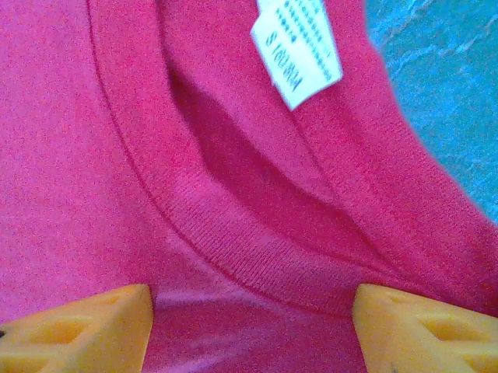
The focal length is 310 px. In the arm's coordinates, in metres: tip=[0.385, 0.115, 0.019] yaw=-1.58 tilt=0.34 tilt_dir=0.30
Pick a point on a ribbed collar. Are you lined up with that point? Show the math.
Ribbed collar: at (234, 241)
Going straight down, the gripper lands at: (253, 298)
Gap right in the picture ≈ -0.004 m
Gap up in the picture ≈ 0.019 m
Picture right, in the arm's axes = (cos(yaw), sin(yaw)) = (cos(-1.58), sin(-1.58)) = (-0.009, -1.000)
Picture up, in the arm's axes = (-sin(yaw), cos(yaw)) = (1.000, -0.009)
Move = gap right * picture right + gap up * picture up = -0.004 * (-0.009, -1.000) + 0.019 * (1.000, -0.009) = (0.019, 0.004) m
Goal = tip + move = (0.385, 0.115) + (0.019, 0.004) = (0.404, 0.119) m
Length of the move = sqrt(0.019^2 + 0.004^2) = 0.019 m
Lined up (within 0.02 m)? 0.019 < 0.02, so yes
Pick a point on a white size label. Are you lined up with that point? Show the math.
White size label: at (296, 50)
Going straight down, the gripper lands at: (253, 298)
Gap right in the picture ≈ 0.012 m
Gap up in the picture ≈ 0.068 m
Picture right, in the arm's axes = (cos(yaw), sin(yaw)) = (cos(-1.58), sin(-1.58)) = (-0.009, -1.000)
Picture up, in the arm's axes = (-sin(yaw), cos(yaw)) = (1.000, -0.009)
Move = gap right * picture right + gap up * picture up = 0.012 * (-0.009, -1.000) + 0.068 * (1.000, -0.009) = (0.068, -0.013) m
Goal = tip + move = (0.385, 0.115) + (0.068, -0.013) = (0.453, 0.102) m
Length of the move = sqrt(0.068^2 + (-0.013)^2) = 0.069 m
Lined up (within 0.02 m)? 0.069 >= 0.02, so no
